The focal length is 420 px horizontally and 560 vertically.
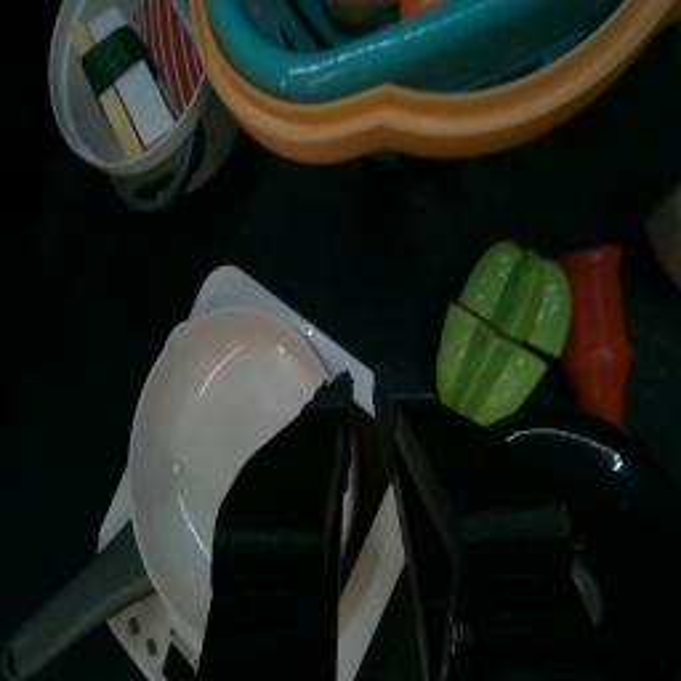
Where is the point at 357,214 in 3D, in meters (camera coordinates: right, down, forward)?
(0.009, -0.055, 0.249)

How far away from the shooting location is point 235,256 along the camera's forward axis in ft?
0.881

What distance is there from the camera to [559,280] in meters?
0.184

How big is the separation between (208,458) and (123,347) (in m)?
0.106

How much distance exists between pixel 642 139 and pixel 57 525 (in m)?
0.393

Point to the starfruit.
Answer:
(506, 325)

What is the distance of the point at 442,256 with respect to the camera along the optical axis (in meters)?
0.232

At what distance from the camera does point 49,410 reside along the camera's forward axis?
0.294 metres

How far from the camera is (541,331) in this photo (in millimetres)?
183

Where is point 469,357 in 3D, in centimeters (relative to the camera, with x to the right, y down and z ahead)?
(5.9, 0.7, 19.4)

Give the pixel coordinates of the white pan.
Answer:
(227,440)

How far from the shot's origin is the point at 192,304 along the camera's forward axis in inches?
10.65

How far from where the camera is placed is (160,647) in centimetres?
23.6

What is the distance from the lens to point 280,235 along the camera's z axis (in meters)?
0.262

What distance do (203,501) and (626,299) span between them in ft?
0.760

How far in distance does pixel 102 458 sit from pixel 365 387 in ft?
0.611

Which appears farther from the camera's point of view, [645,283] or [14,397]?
[14,397]

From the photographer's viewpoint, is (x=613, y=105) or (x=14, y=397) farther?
(x=14, y=397)
